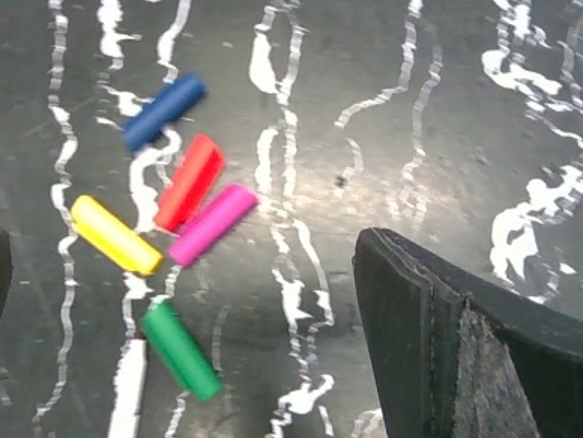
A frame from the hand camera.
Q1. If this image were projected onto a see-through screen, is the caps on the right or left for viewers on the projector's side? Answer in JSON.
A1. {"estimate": "left"}

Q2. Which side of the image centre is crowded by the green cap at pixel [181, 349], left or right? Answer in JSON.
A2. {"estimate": "left"}

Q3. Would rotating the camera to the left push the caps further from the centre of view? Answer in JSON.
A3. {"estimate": "no"}

